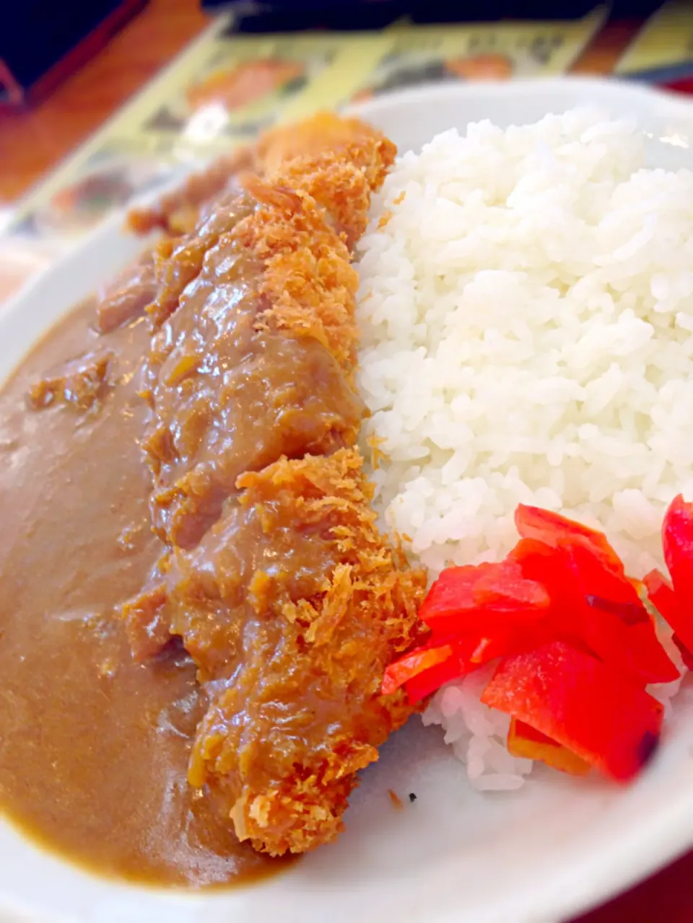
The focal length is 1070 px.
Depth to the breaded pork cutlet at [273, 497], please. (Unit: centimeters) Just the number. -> 20.6
